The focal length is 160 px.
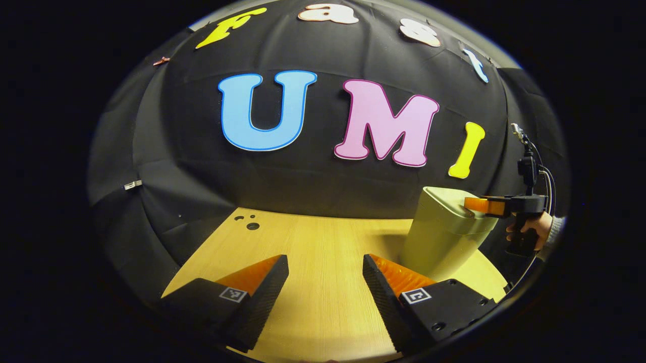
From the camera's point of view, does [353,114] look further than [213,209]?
No

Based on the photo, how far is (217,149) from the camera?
47.4cm

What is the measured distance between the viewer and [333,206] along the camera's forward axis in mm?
633

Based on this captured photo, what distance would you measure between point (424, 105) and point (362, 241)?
23.85 inches

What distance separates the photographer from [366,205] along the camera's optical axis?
0.628m

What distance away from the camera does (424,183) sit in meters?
0.563

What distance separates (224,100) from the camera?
385 mm

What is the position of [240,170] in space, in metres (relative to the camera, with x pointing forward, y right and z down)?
(0.530, -0.306, -0.067)

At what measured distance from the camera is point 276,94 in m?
0.403

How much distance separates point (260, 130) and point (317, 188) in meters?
0.301

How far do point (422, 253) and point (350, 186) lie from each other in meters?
0.360

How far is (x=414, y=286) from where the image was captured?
76 millimetres

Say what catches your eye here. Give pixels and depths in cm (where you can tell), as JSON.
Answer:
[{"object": "pale green bin", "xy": [439, 237], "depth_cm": 27.4}, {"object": "wooden tabletop", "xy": [312, 262], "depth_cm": 43.5}, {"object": "cable", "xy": [551, 185]}]

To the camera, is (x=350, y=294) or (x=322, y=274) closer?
(x=350, y=294)

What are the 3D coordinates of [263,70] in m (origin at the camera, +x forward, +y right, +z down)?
(0.355, -0.193, -0.414)

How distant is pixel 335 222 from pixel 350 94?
21.96 inches

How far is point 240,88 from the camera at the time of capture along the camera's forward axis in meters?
0.372

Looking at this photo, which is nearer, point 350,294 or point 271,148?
point 350,294
